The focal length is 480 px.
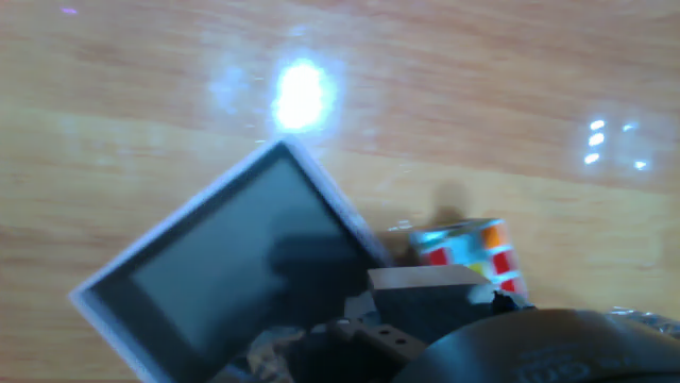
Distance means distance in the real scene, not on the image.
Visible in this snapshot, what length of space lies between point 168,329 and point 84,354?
0.062m

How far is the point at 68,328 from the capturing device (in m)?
0.340

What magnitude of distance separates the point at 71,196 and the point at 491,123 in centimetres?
30.6

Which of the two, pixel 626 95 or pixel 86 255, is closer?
pixel 86 255

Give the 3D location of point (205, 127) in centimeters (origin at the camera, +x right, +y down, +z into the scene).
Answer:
(-10.0, -4.8, 34.1)

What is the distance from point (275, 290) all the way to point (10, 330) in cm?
18.5

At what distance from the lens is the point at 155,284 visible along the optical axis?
339 millimetres

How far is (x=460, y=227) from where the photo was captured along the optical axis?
0.330m

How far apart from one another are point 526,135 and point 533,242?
0.271 ft

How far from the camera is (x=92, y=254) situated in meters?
0.338

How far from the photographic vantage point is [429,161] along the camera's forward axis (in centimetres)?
36.1

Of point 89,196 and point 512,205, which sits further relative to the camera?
point 512,205

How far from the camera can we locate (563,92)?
36.8 centimetres

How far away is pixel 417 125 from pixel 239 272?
0.555 feet

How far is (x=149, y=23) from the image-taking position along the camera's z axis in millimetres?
332

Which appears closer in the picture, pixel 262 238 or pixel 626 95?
pixel 262 238

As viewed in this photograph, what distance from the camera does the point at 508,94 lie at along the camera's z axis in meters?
0.364

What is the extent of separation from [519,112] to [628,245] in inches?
5.52

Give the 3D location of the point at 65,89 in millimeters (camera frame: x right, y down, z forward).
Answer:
(-192, -71, 329)

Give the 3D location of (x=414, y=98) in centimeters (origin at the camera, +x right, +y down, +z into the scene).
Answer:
(5.0, -7.1, 35.6)

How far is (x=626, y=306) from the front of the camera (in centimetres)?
38.9
